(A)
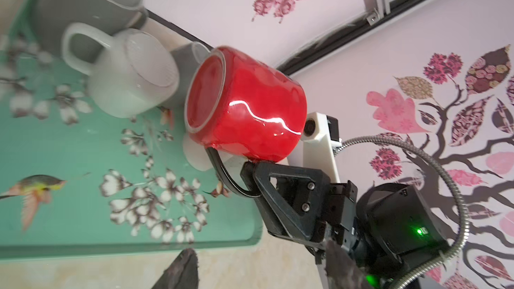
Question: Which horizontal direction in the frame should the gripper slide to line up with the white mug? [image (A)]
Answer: left

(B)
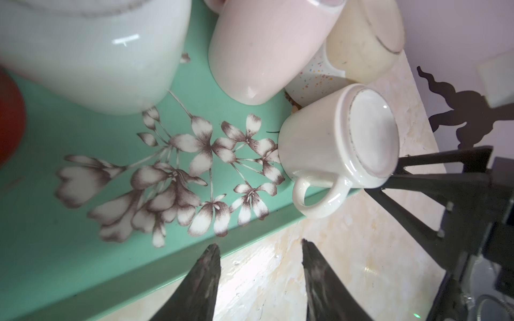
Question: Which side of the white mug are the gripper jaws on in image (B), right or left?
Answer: left

